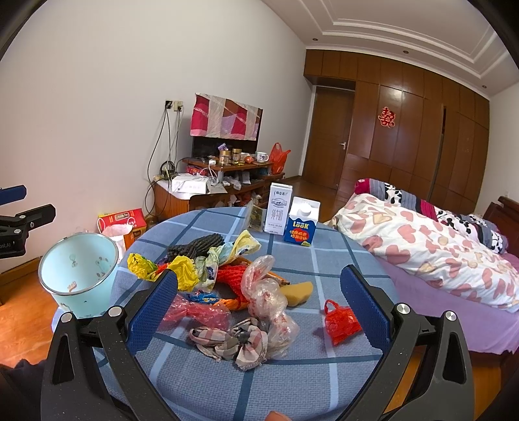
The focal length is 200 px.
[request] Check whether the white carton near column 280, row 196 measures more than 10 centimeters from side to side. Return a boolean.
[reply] False
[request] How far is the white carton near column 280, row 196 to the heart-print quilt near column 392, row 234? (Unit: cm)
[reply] I get 59.5 centimeters.
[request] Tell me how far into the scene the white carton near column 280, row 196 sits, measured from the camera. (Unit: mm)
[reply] It's roughly 495 millimeters from the lens.
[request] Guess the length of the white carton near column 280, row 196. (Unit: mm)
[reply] It's about 135 millimeters long.
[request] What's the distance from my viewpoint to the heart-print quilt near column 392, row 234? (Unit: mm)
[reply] Looks like 727 millimeters.
